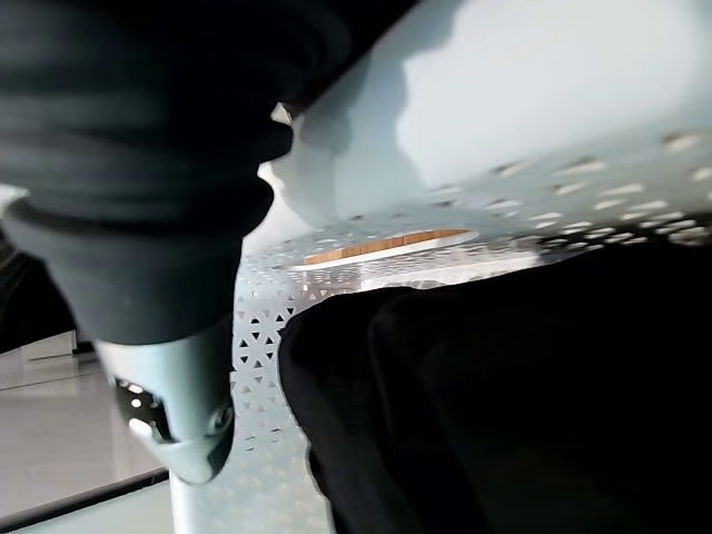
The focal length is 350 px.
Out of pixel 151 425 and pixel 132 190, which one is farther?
pixel 151 425

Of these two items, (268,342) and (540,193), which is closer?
(540,193)

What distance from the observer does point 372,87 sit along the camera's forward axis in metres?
0.062

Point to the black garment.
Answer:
(501, 411)

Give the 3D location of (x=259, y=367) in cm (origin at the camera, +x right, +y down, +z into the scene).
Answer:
(-5.1, 5.5, 23.2)

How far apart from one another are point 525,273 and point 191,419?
0.355ft

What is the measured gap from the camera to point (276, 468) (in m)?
0.231

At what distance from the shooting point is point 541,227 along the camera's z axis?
4.01 inches

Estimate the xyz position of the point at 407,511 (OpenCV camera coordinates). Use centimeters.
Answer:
(2.3, 7.3, 11.3)

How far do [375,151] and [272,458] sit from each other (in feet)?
0.717

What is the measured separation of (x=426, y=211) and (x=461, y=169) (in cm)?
2.1

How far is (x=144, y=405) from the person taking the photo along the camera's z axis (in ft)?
0.232

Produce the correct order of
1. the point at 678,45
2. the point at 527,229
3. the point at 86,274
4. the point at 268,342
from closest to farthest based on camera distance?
the point at 678,45, the point at 86,274, the point at 527,229, the point at 268,342

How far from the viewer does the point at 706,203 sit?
0.065 meters

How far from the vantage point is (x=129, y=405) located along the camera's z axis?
72 mm

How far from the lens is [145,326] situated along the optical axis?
63 mm

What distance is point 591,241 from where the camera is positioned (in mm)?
108
